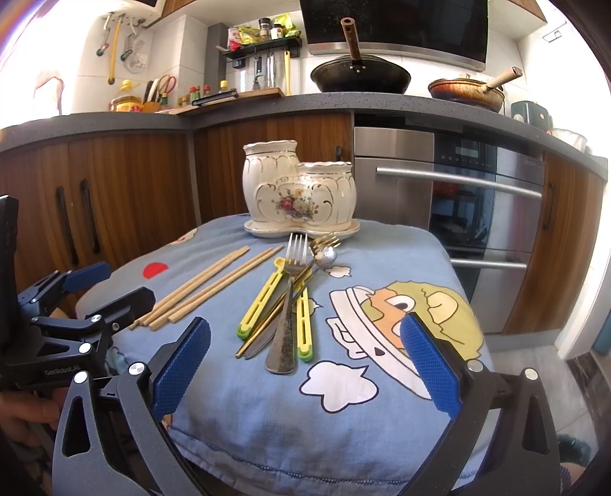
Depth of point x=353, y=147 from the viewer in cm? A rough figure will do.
52 centimeters.
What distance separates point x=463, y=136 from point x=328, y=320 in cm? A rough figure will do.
58 centimeters.
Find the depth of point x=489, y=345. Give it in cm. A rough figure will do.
62 centimeters.
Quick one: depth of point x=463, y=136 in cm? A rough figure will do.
44 centimeters.
